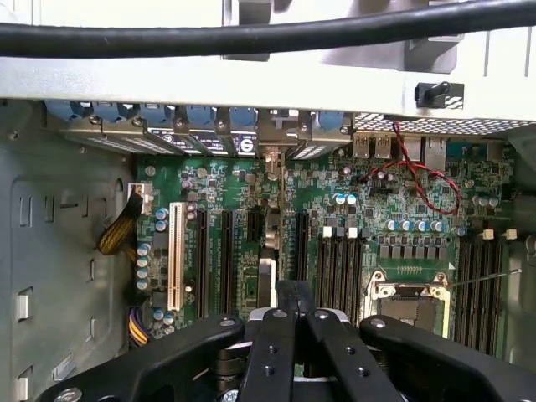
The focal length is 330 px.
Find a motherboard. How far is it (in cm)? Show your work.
Position in the image: (373, 251)
Edges: (137, 236), (507, 249)
Size in the image = √((507 - 137)² + (249 - 236)²) = 370 px
Actual size ≈ 31.7 cm
Depth = focal length × actual size / size in the image = 330 × 31.7 / 370 = 28.3 cm
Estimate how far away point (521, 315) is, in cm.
27.8
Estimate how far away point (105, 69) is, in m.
0.116
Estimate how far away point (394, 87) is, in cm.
12.3
